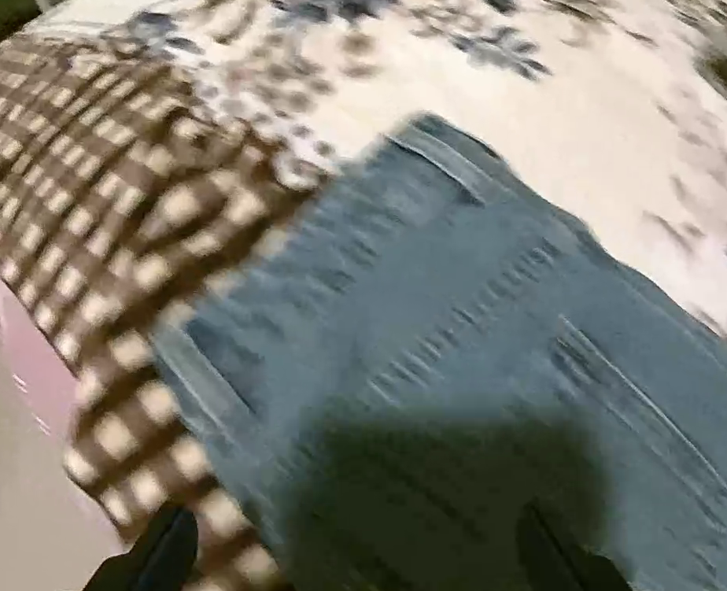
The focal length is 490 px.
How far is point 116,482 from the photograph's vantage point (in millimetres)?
188

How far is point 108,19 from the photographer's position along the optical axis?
14.90 inches

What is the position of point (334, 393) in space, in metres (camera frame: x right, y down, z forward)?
(-0.011, 0.036, 0.177)

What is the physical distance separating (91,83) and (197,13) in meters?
0.105

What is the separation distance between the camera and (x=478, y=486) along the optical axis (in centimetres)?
16.4

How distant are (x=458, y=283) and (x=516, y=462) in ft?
0.244

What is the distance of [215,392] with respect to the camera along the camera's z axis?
0.179m

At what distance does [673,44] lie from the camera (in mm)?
308

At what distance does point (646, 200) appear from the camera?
0.236 m

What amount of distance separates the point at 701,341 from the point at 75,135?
0.403 meters

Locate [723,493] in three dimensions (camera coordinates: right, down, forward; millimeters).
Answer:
(164, 81, 159)

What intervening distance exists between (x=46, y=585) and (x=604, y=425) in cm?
88.6

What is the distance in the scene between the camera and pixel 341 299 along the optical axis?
0.627 feet

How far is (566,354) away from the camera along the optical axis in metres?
0.184

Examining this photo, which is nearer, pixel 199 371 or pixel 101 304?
pixel 199 371

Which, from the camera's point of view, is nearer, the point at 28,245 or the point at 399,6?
the point at 28,245

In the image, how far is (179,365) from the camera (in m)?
0.184

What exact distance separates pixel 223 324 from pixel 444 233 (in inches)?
3.84

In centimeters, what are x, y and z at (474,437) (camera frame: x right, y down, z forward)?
(4.2, 5.2, 17.1)

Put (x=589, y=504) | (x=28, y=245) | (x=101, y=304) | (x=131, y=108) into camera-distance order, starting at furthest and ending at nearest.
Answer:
(x=131, y=108) > (x=28, y=245) > (x=101, y=304) > (x=589, y=504)

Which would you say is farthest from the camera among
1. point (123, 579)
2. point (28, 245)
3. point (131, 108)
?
point (131, 108)

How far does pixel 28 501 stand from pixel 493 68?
0.933m
